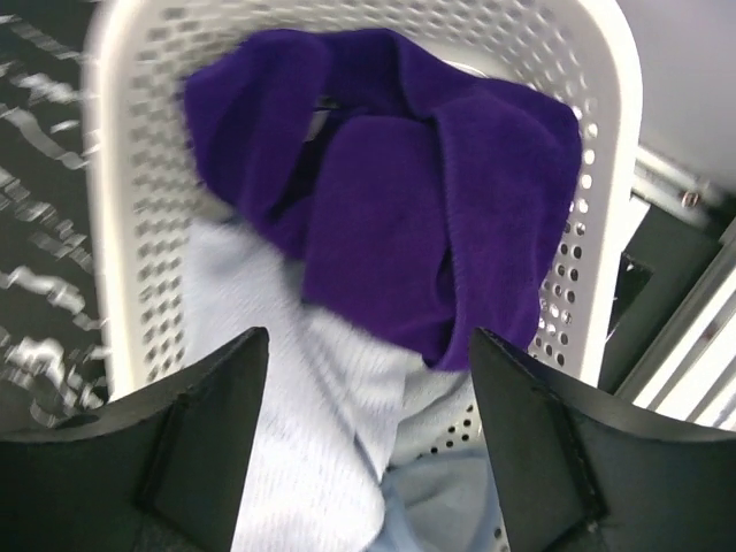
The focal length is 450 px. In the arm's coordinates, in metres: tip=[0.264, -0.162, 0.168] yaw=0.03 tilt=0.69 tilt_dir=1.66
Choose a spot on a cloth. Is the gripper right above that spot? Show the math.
Cloth: pixel (443, 508)
Where the gripper would land: (377, 291)
Error right in the image ≈ 0.040 m
Error up in the image ≈ -0.148 m
Image right, in the arm's axes = (cos(yaw), sin(yaw)) = (cos(0.03), sin(0.03)) = (1.000, 0.030)
Image up, in the arm's axes = (-sin(yaw), cos(yaw)) = (-0.030, 1.000)
Move = error right × image right + error up × image up = 0.040 × (1.000, 0.030) + (-0.148) × (-0.030, 1.000) = (0.044, -0.147) m
New position = tip + move = (0.264, -0.162) + (0.044, -0.147) = (0.308, -0.309) m
Distance to move = √(0.044² + (-0.147)²) = 0.153 m
Lined up (within 0.02 m)? 0.153 ≥ 0.02, so no
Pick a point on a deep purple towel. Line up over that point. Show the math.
Deep purple towel: pixel (422, 207)
Where the gripper would land: (377, 291)
Error right in the image ≈ 0.021 m
Error up in the image ≈ 0.041 m
Image right, in the arm's axes = (cos(yaw), sin(yaw)) = (cos(0.03), sin(0.03)) = (1.000, 0.030)
Image up, in the arm's axes = (-sin(yaw), cos(yaw)) = (-0.030, 1.000)
Move = error right × image right + error up × image up = 0.021 × (1.000, 0.030) + 0.041 × (-0.030, 1.000) = (0.020, 0.042) m
New position = tip + move = (0.264, -0.162) + (0.020, 0.042) = (0.284, -0.120) m
Distance to move = √(0.020² + 0.042²) = 0.047 m
Lined up to begin with (within 0.02 m)? 0.047 ≥ 0.02, so no
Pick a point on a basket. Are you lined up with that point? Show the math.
Basket: pixel (570, 48)
Where the gripper would land: (377, 291)
Error right in the image ≈ 0.093 m
Error up in the image ≈ 0.116 m
Image right, in the arm's axes = (cos(yaw), sin(yaw)) = (cos(0.03), sin(0.03)) = (1.000, 0.030)
Image up, in the arm's axes = (-sin(yaw), cos(yaw)) = (-0.030, 1.000)
Move = error right × image right + error up × image up = 0.093 × (1.000, 0.030) + 0.116 × (-0.030, 1.000) = (0.090, 0.119) m
New position = tip + move = (0.264, -0.162) + (0.090, 0.119) = (0.354, -0.043) m
Distance to move = √(0.090² + 0.119²) = 0.149 m
Lined up (within 0.02 m)? 0.149 ≥ 0.02, so no
